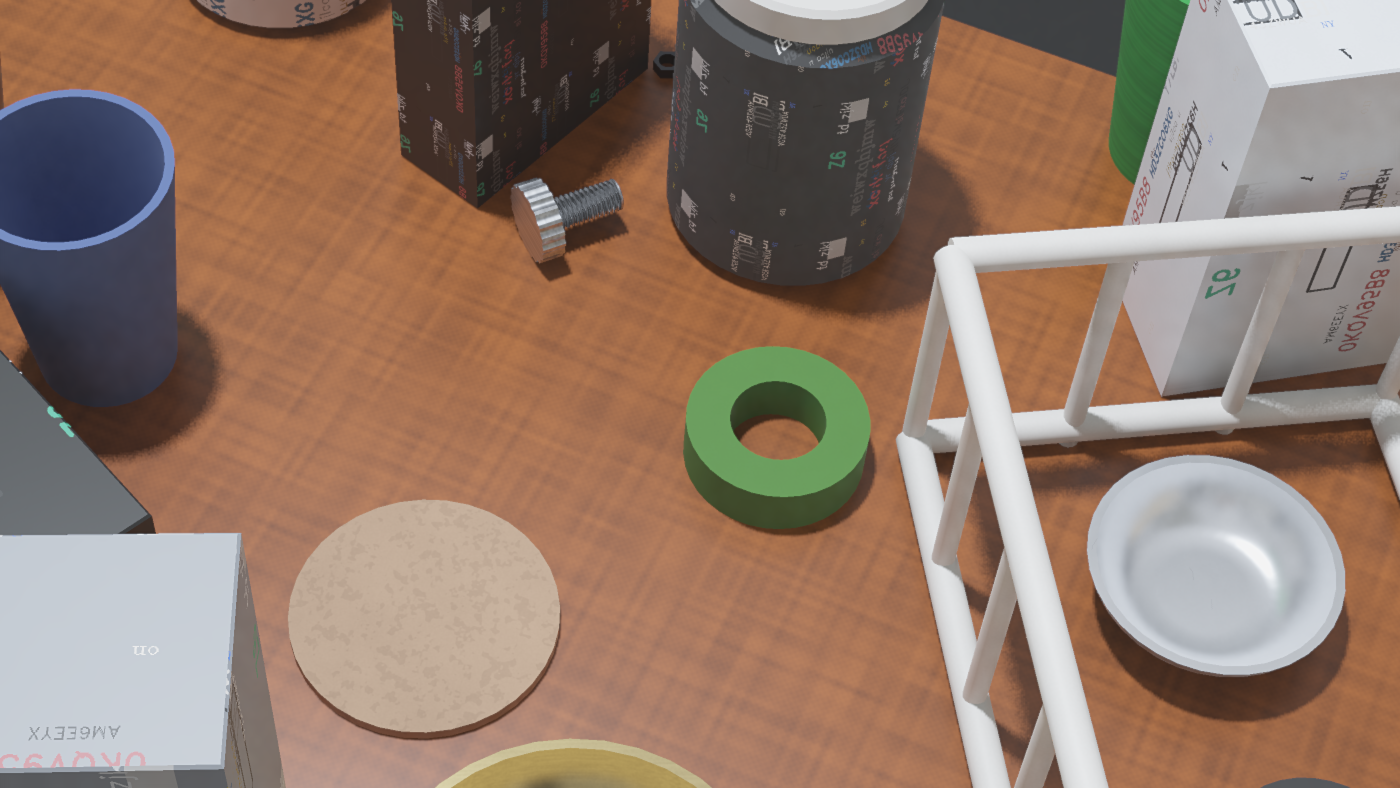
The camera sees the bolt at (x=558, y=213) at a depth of 33.3 inches.
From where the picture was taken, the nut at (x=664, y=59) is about 36.4 inches away.
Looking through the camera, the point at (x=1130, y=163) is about 35.3 inches away.
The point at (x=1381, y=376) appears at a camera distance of 32.7 inches.
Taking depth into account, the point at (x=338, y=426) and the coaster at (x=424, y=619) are 3.3 inches apart.
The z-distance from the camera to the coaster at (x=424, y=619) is 30.4 inches.
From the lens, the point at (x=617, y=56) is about 35.3 inches away.
